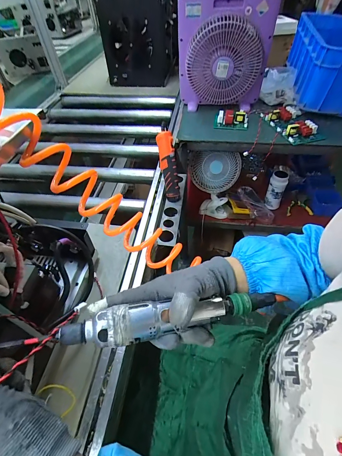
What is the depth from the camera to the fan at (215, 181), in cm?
106.9
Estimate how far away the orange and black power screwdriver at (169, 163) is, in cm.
70.3
